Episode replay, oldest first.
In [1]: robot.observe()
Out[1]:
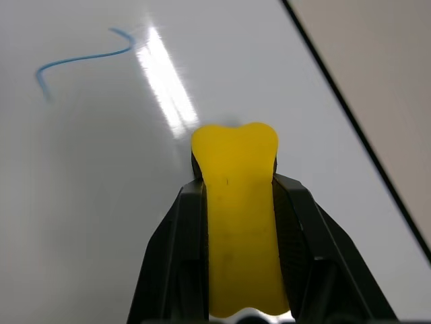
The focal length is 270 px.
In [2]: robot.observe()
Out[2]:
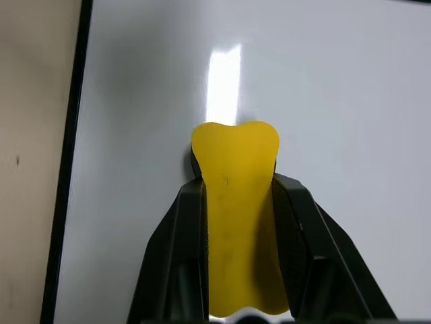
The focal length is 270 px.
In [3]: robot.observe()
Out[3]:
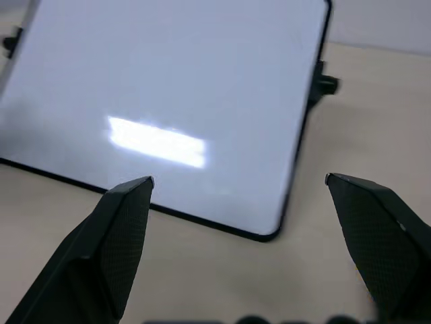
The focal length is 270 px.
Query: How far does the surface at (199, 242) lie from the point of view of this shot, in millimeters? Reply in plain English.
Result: The depth is 191 mm.
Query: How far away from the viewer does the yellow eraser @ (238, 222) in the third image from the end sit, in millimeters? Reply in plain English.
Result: I'd say 85 mm.
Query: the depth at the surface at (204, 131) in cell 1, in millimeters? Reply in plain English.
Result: The surface at (204, 131) in cell 1 sits about 98 mm away.
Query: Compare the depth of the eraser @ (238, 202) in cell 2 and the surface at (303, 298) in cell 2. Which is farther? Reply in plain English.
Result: The eraser @ (238, 202) in cell 2 is the farther one.
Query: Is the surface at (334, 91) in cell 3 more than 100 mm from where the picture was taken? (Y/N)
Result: Y.
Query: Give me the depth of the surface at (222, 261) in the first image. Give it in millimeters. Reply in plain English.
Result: That's 80 mm.
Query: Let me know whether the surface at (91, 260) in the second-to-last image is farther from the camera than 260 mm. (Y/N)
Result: N.
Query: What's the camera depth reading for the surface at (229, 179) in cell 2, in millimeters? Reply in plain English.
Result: Roughly 93 mm from the viewpoint.
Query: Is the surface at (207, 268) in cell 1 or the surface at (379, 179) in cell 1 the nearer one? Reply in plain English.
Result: Looks like the surface at (207, 268) in cell 1.
